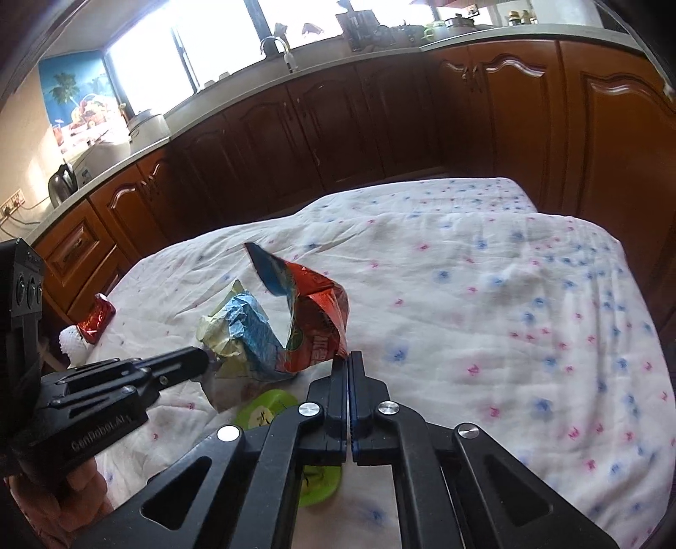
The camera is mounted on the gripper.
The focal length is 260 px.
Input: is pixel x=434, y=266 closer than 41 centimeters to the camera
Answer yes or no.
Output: yes
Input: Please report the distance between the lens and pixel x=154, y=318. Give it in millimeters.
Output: 283
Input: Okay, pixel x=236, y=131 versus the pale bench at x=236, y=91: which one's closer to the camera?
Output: pixel x=236, y=131
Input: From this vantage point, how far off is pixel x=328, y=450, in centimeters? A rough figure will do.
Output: 7
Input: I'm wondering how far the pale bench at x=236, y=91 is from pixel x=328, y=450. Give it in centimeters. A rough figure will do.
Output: 205
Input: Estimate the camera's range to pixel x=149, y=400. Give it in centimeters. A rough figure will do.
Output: 9
